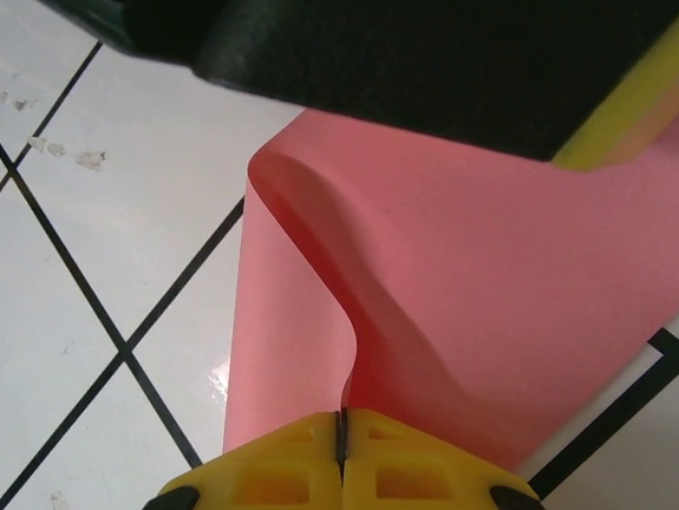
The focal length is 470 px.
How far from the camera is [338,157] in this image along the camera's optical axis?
4.75 inches

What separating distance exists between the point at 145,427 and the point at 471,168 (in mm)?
114

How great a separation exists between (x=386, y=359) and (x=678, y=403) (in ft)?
0.183

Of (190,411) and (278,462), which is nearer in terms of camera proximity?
(278,462)

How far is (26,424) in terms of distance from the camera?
153 mm

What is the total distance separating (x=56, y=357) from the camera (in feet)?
0.504

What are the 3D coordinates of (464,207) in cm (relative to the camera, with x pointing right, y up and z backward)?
(2.8, 1.1, -10.6)

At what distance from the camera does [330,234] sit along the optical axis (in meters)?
0.117

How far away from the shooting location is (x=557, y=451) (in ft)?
0.299

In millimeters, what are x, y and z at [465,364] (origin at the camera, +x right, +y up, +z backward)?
(27, -23, -99)

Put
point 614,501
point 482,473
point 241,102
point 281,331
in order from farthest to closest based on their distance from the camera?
point 241,102 > point 281,331 > point 614,501 > point 482,473

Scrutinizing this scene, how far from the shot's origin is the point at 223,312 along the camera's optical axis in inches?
5.09

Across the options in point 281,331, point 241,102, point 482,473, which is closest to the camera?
point 482,473

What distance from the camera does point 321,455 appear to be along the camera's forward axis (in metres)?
0.071

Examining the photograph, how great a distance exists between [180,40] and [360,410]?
7.0 centimetres

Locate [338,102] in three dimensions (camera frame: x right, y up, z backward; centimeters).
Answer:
(0.0, 1.4, -4.2)

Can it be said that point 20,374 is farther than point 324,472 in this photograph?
Yes

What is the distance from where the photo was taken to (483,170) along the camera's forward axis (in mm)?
106

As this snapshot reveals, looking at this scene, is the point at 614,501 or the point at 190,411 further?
the point at 190,411

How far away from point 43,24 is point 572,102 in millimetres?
224

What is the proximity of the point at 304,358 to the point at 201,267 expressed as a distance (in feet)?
0.148

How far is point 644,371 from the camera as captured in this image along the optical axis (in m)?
0.088
